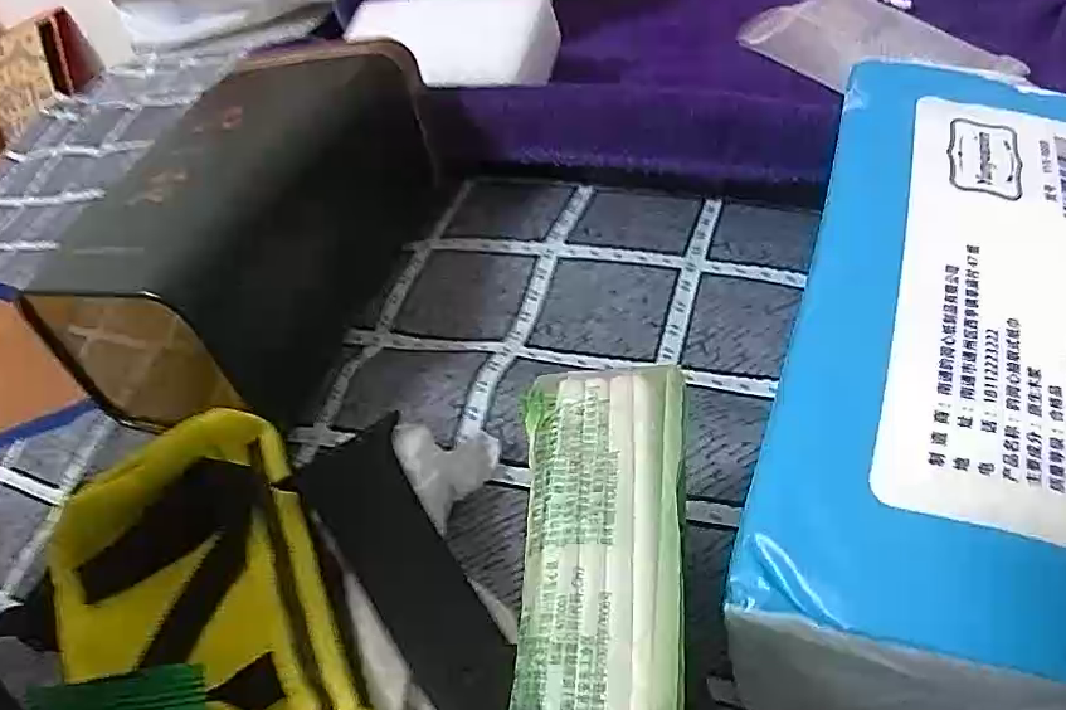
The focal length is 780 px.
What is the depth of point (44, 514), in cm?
19.9
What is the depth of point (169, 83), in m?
0.367
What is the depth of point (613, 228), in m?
0.229
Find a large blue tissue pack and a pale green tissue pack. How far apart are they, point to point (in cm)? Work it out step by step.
Large blue tissue pack: at (993, 557), depth ≈ 9.8 cm
Pale green tissue pack: at (594, 709), depth ≈ 9.3 cm
Offset across the image ≈ 5.9 cm
Depth offset = 9.8 - 9.3 = 0.5 cm
Straight-line distance = √(offset across the image² + depth offset²) = √(5.9² + 0.5²) = 5.9 cm
